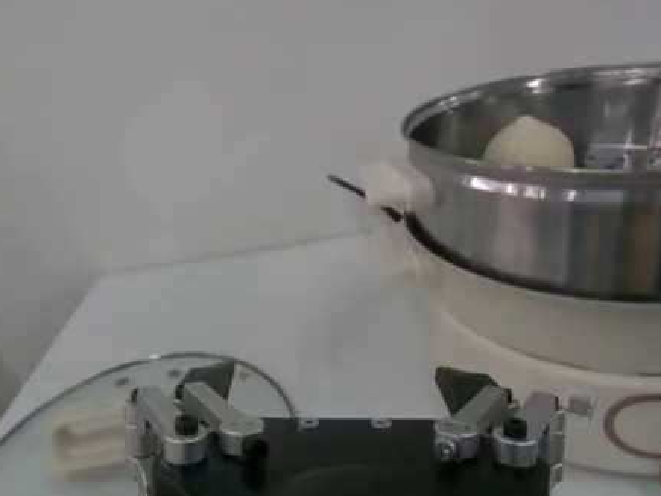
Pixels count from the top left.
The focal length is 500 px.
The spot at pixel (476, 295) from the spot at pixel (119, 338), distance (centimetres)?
41.2
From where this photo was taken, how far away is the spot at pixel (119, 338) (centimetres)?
55.1
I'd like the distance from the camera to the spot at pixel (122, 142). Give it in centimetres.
63.1
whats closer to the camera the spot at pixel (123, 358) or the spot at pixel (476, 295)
spot at pixel (476, 295)
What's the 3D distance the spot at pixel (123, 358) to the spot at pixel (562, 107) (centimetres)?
49.3
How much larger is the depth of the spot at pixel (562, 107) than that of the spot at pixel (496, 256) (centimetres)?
16.4
